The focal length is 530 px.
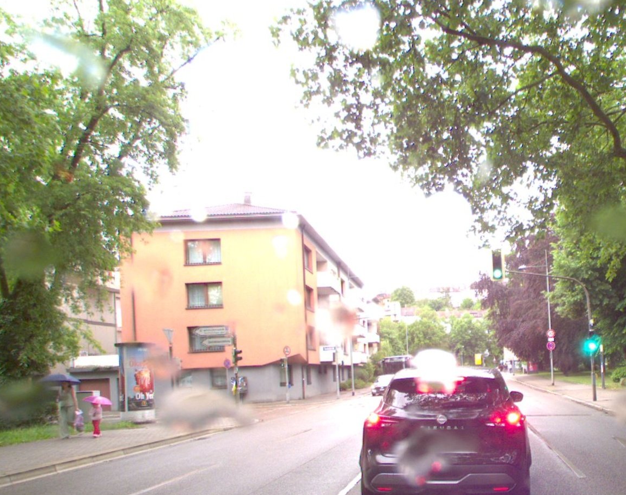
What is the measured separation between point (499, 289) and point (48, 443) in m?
52.5

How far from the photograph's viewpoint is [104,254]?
62.1ft

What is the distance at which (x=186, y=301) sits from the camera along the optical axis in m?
37.5

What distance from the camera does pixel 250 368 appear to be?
35663mm

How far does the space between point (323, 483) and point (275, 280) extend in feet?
95.9

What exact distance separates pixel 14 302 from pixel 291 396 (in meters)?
18.8

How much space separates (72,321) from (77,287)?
3426 mm

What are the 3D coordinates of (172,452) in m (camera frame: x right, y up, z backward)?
(-3.20, -4.69, -12.86)

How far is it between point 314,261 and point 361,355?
51.3 ft

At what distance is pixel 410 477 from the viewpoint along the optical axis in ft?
15.7

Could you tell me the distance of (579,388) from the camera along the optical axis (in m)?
28.2

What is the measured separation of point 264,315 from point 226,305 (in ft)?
8.03

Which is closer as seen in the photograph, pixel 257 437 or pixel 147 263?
pixel 257 437

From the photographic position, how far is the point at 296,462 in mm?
9250

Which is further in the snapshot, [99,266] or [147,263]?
[147,263]

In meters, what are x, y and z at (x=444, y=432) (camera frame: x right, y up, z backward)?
(1.24, -1.74, -4.84)

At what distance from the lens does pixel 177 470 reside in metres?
9.74

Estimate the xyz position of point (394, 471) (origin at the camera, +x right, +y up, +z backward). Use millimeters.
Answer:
(740, -2103, -4831)

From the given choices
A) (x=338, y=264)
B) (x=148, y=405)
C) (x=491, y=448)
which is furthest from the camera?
(x=338, y=264)

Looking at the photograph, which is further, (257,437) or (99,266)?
(99,266)

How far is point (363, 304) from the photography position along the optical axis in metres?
57.3

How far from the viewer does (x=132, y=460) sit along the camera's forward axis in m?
11.9

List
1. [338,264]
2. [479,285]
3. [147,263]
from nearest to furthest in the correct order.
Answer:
[147,263]
[338,264]
[479,285]
